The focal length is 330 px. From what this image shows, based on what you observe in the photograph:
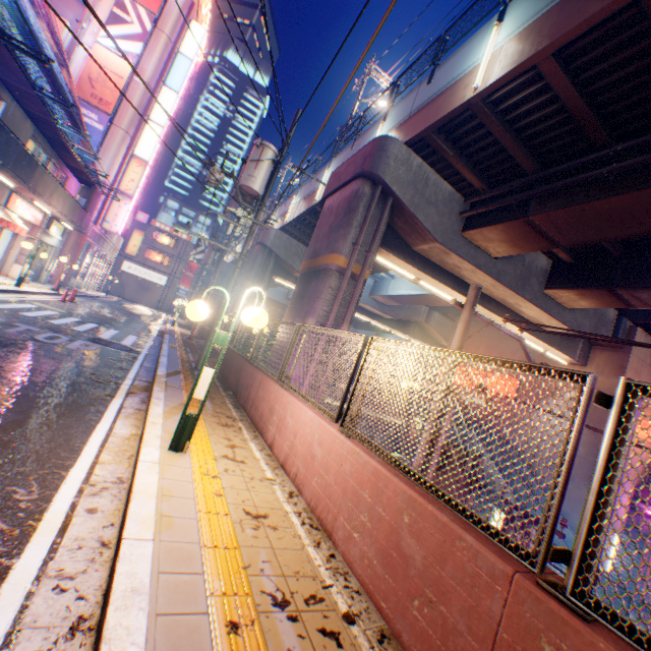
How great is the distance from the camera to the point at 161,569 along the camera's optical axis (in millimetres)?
2342

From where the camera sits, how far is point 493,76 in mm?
7824

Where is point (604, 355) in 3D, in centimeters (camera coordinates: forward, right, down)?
(1806, 1549, 167)

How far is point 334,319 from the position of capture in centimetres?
1040

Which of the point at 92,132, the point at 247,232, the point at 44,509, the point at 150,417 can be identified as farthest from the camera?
the point at 92,132

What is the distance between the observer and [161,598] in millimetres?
2111

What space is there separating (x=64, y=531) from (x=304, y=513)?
2.28 metres

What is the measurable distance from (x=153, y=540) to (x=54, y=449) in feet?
6.91

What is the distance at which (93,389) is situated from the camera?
6.11m

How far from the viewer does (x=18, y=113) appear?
44.3 feet

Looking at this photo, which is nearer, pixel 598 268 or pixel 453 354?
pixel 453 354

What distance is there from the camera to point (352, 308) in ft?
34.8

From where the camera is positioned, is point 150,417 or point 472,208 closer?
point 150,417

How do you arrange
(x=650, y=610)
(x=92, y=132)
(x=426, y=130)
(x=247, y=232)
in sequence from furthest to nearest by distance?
(x=92, y=132) > (x=247, y=232) > (x=426, y=130) > (x=650, y=610)

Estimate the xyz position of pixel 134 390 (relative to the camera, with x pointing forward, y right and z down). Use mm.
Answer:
(6918, -4053, 1373)

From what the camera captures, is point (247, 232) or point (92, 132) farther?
point (92, 132)

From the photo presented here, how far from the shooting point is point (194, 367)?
11000mm

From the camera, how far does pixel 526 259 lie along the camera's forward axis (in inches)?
540

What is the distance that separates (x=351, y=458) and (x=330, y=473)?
43 centimetres

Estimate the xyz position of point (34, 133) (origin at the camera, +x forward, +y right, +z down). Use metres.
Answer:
(15.04, -13.46, -8.86)

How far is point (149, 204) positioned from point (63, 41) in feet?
183

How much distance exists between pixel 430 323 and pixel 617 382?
95.6 ft

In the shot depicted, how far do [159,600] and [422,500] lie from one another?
1976 mm
